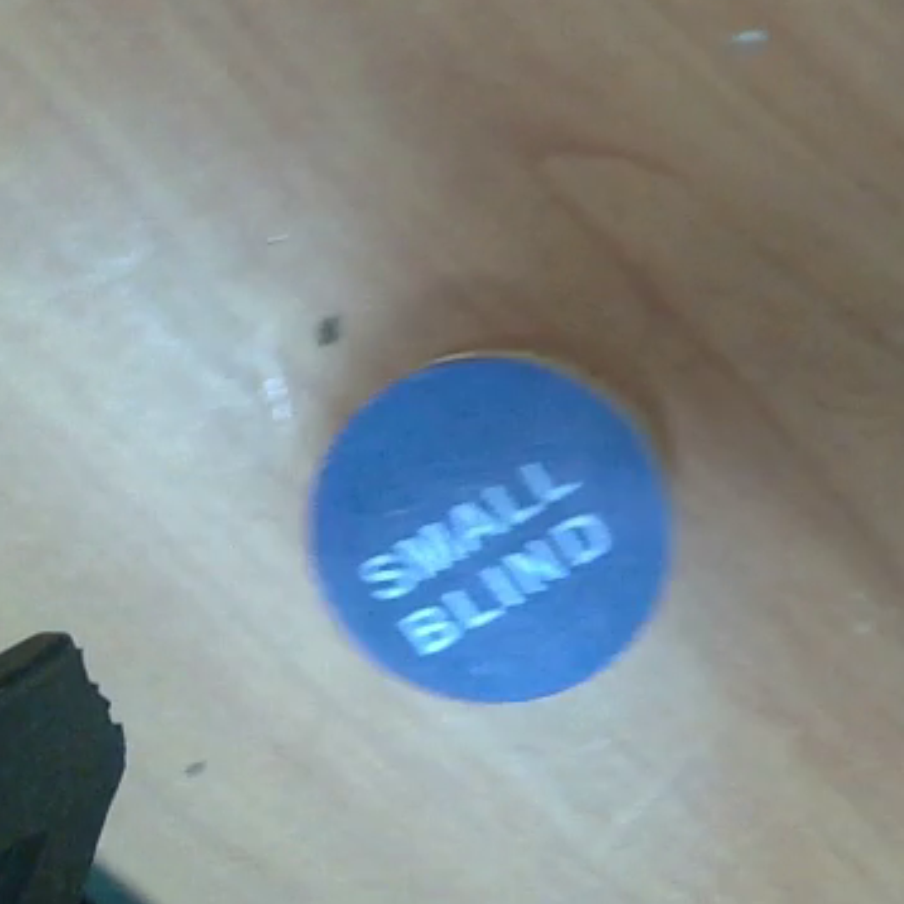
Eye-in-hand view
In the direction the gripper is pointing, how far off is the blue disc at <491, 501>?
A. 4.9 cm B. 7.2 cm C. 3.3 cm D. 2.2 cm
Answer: C.
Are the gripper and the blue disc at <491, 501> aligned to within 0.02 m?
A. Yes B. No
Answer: A.
